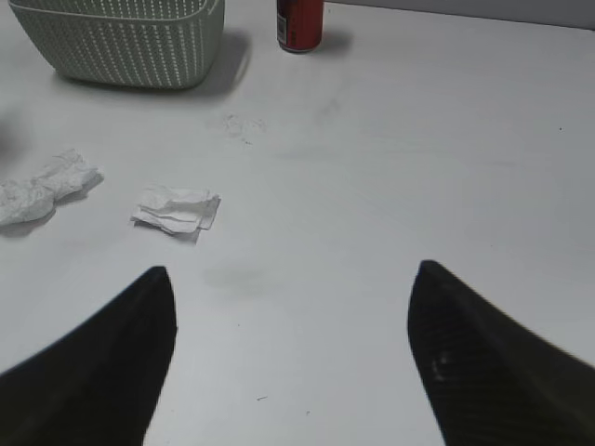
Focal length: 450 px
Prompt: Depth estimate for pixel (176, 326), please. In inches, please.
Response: roughly 4.8 in

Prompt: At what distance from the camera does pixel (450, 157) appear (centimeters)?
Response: roughly 36.3 cm

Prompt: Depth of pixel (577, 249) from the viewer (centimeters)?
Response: roughly 31.4 cm

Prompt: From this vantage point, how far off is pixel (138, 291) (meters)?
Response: roughly 0.102 m

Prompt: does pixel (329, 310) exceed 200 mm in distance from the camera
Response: yes

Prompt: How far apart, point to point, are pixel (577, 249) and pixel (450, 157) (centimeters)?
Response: roughly 10.9 cm

